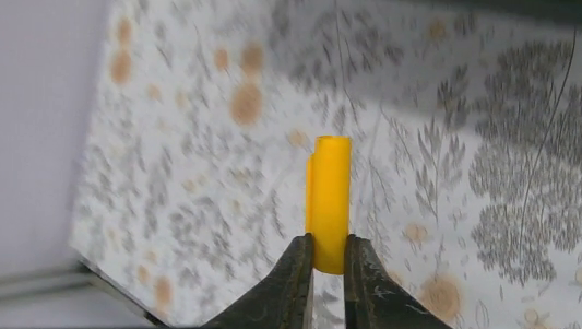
Depth-wise, of point (306, 6) and point (447, 201), the nearer is point (447, 201).
Measured from the camera, point (529, 82) is 288 mm away.
The estimated depth of point (402, 61) from the camera is 344 mm.
The nearer to the camera, of point (341, 105) and point (9, 48), is point (341, 105).
In the real scene, point (447, 201) and point (402, 61) are separated by 108 mm, point to point.
The camera is separated from point (434, 204) by 325 mm.
